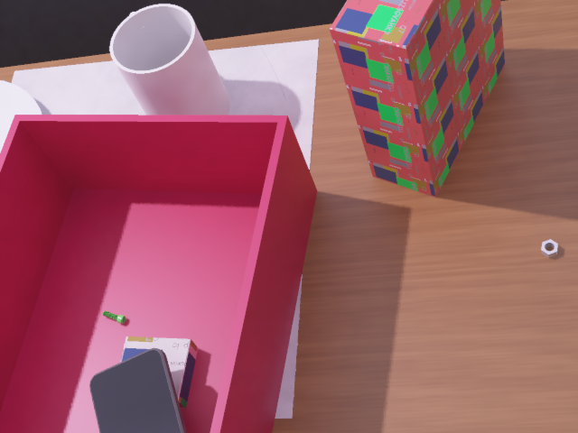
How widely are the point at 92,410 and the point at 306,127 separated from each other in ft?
1.101

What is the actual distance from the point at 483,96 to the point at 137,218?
0.350 metres

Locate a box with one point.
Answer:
(417, 80)

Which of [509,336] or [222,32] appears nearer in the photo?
[509,336]

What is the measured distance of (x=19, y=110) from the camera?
1.014 meters

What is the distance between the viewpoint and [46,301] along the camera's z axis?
2.927ft

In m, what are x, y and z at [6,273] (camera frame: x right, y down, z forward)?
(-0.253, 0.051, 0.846)

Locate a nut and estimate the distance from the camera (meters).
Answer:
[549,253], 0.794 meters

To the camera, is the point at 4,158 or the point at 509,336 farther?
the point at 4,158

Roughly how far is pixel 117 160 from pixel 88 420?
0.790ft

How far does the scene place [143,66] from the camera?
0.946 metres

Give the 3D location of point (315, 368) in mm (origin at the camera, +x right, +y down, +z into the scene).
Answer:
(22, 128, 798)

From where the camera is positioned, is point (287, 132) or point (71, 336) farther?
point (71, 336)

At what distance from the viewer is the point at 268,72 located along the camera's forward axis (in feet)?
3.203

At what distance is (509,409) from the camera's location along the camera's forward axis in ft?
2.434

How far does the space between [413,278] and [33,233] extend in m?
0.355

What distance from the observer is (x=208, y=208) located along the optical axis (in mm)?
903

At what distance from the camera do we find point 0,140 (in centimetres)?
101.1

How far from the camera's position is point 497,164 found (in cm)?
85.7
